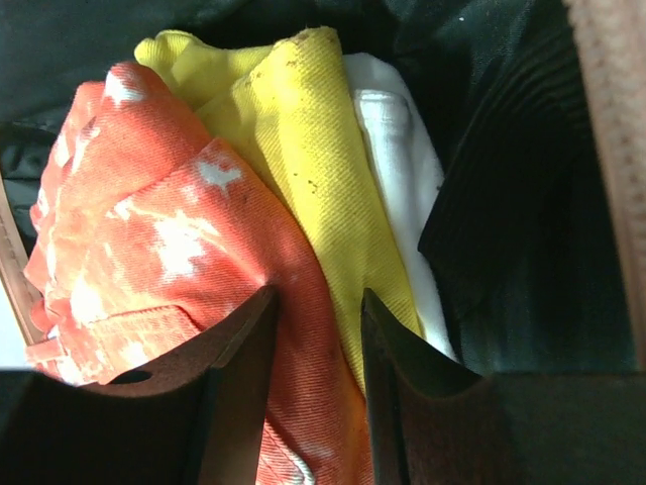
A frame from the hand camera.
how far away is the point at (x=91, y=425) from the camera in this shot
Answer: 4.3 cm.
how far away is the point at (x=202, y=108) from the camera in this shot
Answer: 15.4 cm.
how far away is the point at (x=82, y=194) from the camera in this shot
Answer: 17.0 cm.
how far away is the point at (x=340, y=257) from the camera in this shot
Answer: 13.0 cm.
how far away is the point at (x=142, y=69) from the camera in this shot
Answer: 15.0 cm.
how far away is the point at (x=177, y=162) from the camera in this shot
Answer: 14.1 cm.
